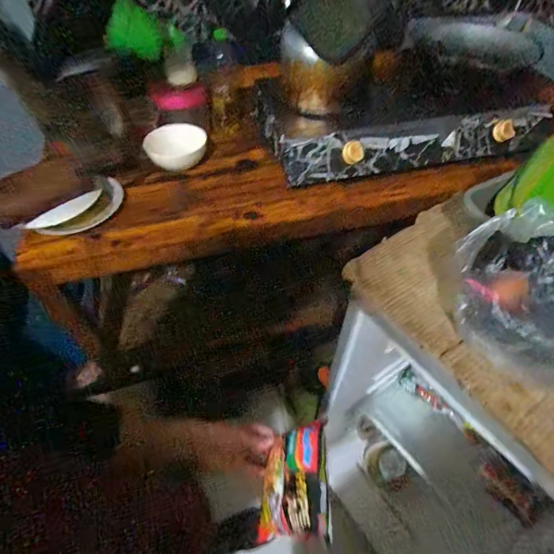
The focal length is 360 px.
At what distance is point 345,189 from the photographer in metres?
0.845

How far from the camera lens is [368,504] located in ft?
3.628

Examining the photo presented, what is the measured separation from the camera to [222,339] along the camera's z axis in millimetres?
993

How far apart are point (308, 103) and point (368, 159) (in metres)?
0.198

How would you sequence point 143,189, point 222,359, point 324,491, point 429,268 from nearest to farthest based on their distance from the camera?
point 324,491, point 429,268, point 143,189, point 222,359

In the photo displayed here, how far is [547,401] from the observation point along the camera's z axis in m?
0.399

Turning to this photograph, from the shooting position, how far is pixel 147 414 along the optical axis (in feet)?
3.129

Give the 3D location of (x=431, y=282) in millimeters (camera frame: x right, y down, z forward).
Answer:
(225, 9, 519)

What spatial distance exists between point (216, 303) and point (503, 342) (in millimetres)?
703

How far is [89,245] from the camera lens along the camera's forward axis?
2.407ft

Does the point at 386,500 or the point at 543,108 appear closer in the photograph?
the point at 543,108

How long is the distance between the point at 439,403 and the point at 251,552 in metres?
0.758

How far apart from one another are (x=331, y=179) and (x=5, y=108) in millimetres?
659

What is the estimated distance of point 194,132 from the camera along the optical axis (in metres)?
0.906

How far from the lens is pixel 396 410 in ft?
3.751

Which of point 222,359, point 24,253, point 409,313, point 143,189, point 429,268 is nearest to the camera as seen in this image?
point 409,313

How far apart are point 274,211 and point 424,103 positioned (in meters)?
0.452

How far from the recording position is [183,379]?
985mm

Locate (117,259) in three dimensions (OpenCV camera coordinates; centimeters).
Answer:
(-33.6, -3.8, 74.8)

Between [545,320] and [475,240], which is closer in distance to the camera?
[545,320]

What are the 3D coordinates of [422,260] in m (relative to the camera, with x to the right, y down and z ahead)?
(0.222, -0.025, 0.542)

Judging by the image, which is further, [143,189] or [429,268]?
[143,189]

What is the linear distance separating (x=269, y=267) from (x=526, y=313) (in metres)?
0.626
